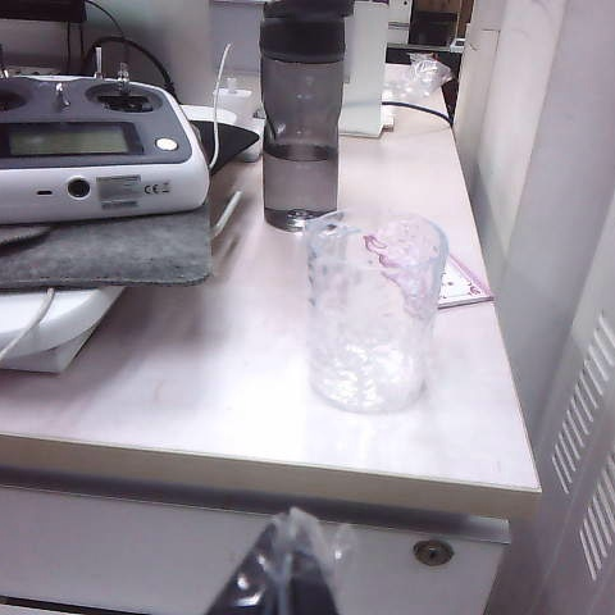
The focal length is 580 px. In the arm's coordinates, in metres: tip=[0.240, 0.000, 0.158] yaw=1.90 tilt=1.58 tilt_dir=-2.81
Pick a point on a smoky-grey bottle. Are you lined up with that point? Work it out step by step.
Smoky-grey bottle: at (299, 122)
Spot straight below the gripper: below the image
Error right in the image ≈ -0.029 m
Error up in the image ≈ 0.444 m
Image right, in the arm's axes = (cos(yaw), sin(yaw)) = (cos(1.90), sin(1.90)) = (-0.323, 0.946)
Image up, in the arm's axes = (-sin(yaw), cos(yaw)) = (-0.946, -0.323)
Move = error right * image right + error up * image up = -0.029 * (-0.323, 0.946) + 0.444 * (-0.946, -0.323) = (-0.411, -0.171) m
Target = tip + move = (0.240, 0.000) + (-0.411, -0.171) = (-0.171, -0.171) m
Distance to move = sqrt((-0.411)^2 + (-0.171)^2) = 0.445 m
Lined up (within 0.02 m)? 0.445 >= 0.02, so no
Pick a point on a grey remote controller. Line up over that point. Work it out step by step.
Grey remote controller: at (59, 144)
Spot straight below the gripper: below the image
Error right in the image ≈ -0.171 m
Error up in the image ≈ 0.308 m
Image right, in the arm's axes = (cos(yaw), sin(yaw)) = (cos(1.90), sin(1.90)) = (-0.323, 0.946)
Image up, in the arm's axes = (-sin(yaw), cos(yaw)) = (-0.946, -0.323)
Move = error right * image right + error up * image up = -0.171 * (-0.323, 0.946) + 0.308 * (-0.946, -0.323) = (-0.236, -0.261) m
Target = tip + move = (0.240, 0.000) + (-0.236, -0.261) = (0.004, -0.261) m
Distance to move = sqrt((-0.236)^2 + (-0.261)^2) = 0.352 m
Lined up already (within 0.02 m)? 0.352 >= 0.02, so no
